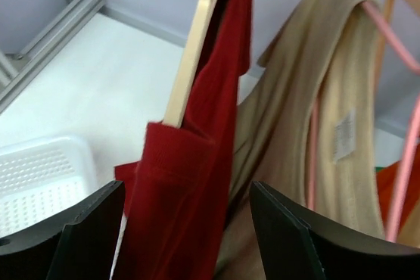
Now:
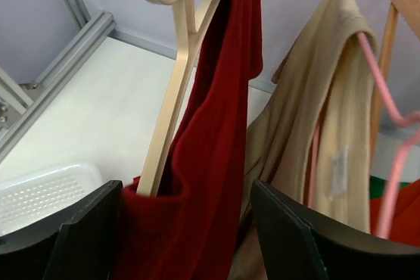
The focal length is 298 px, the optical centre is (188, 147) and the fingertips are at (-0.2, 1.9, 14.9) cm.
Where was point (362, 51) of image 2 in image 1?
[367, 19]
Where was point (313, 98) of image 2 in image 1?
[312, 71]
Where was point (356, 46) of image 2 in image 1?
[359, 16]
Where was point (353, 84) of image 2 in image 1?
[356, 53]
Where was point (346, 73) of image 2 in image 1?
[349, 43]
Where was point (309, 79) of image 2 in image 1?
[305, 57]
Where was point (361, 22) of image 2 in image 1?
out of view
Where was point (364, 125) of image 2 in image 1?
[367, 91]
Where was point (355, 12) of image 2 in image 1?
out of view
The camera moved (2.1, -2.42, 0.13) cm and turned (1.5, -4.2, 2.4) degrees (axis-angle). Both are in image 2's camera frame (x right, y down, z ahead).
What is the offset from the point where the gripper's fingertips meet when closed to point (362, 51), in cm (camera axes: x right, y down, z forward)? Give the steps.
Match in image 1: (367, 19)
Lens distortion: small
Corrected for the turn = (367, 19) rotated by (-1.5, 4.2, -2.4) degrees = (390, 14)
Parallax in y = 14 - 51 = -37 px
Pixels from centre = 14 - 147 = -133 px
Depth = (focal length * move down - pixels from centre * move ahead) / parallax = (298 * (-2.42) - (-133) * 0.13) / (-37) = (-721.16 - (-17.29)) / (-37) = -703.87 / (-37) = 19.0 cm
Right of the camera: about 11.3 cm
Down from the camera: about -6.3 cm
Offset = (right, down, depth) - fingertips = (11.3, -6.3, 19.0) - (-0.2, 1.9, 14.9) = (11.5, -8.2, 4.1) cm
Is that point where the fingertips would close? no
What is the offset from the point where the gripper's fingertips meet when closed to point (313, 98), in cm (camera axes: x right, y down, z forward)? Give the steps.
Match in image 1: (312, 71)
Lens distortion: small
Corrected for the turn = (312, 71) rotated by (-1.5, 4.2, -2.4) degrees = (334, 71)
Parallax in y = 71 - 98 = -27 px
Pixels from centre = 71 - 147 = -76 px
Depth = (focal length * move down - pixels from centre * move ahead) / parallax = (298 * (-2.42) - (-76) * 0.13) / (-27) = (-721.16 - (-9.88)) / (-27) = -711.28 / (-27) = 26.3 cm
Right of the camera = (x - centre x) * depth / focal length = (313 - 188) * 26.3 / 298 = 11.0 cm
Down from the camera = (y - centre y) * depth / focal length = (98 - 147) * 26.3 / 298 = -4.3 cm
Offset = (right, down, depth) - fingertips = (11.0, -4.3, 26.3) - (-0.2, 1.9, 14.9) = (11.2, -6.2, 11.4) cm
Is that point where the fingertips would close? no
